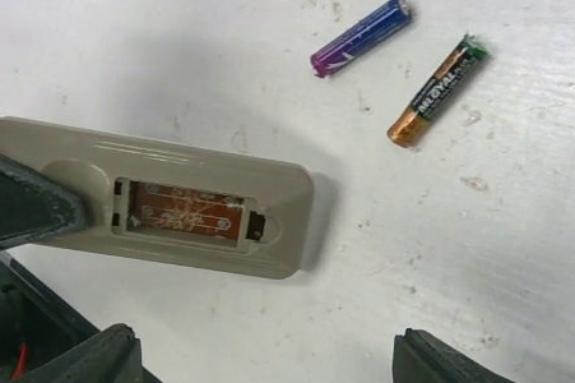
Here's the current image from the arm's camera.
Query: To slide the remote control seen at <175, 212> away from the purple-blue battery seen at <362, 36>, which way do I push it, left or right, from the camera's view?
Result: left
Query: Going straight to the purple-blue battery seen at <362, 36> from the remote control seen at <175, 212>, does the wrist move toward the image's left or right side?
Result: right
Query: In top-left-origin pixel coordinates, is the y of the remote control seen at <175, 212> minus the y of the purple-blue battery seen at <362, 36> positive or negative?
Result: positive
